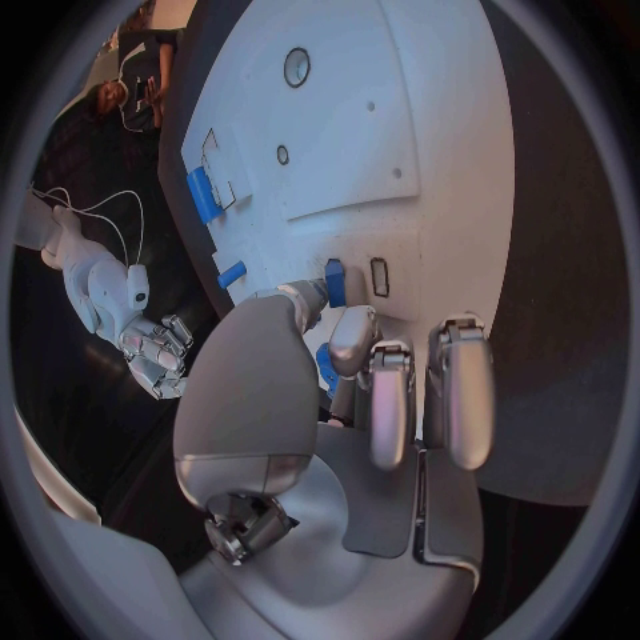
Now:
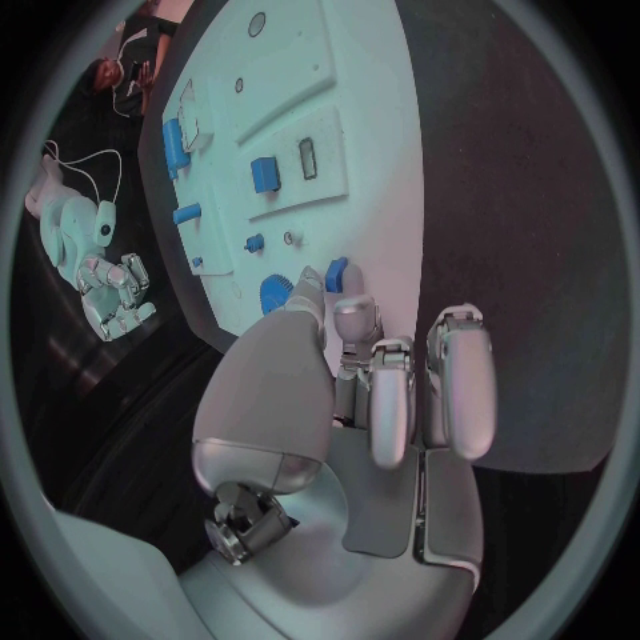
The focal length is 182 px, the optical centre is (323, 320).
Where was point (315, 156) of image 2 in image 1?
[388, 279]
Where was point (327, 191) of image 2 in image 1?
[397, 313]
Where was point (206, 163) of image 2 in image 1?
[245, 221]
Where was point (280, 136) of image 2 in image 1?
[346, 239]
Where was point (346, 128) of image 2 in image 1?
[426, 258]
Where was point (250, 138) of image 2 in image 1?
[303, 220]
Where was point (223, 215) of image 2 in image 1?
[272, 279]
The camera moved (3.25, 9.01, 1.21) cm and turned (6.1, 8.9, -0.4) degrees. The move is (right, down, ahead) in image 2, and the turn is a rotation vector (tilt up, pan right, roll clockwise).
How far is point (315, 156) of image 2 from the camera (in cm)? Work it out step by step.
Same point in image 1: (388, 279)
Lens distortion: too large to triangulate
Estimated depth ≈ 11.7 cm
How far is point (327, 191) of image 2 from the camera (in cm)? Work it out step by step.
Same point in image 1: (397, 313)
Lens distortion: too large to triangulate
Estimated depth ≈ 12.6 cm
